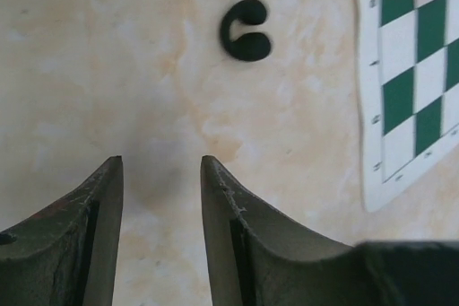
To end up at the chessboard at [437, 85], does the black earbud at [249, 48] have to move farther from the camera or closer to it?
farther
Horizontally, relative to the chessboard at [437, 85], is the black earbud at [249, 48] left or right in the picture?
left
